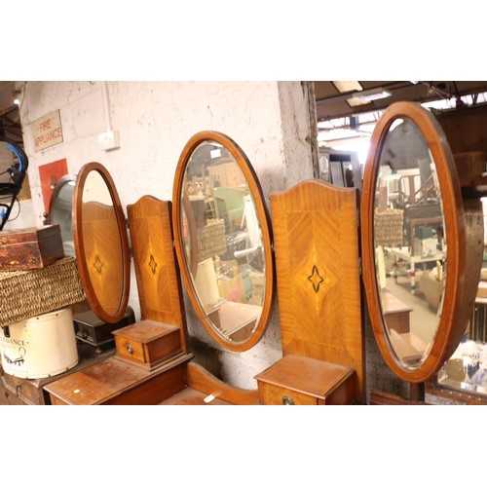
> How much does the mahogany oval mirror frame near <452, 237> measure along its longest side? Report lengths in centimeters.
About 63 cm.
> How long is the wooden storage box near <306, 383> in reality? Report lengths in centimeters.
About 26 cm.
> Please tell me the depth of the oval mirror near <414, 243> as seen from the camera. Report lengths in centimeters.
About 144 cm.
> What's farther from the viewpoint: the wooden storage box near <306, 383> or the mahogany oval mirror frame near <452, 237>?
The wooden storage box.
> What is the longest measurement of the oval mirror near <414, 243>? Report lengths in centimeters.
About 67 cm.
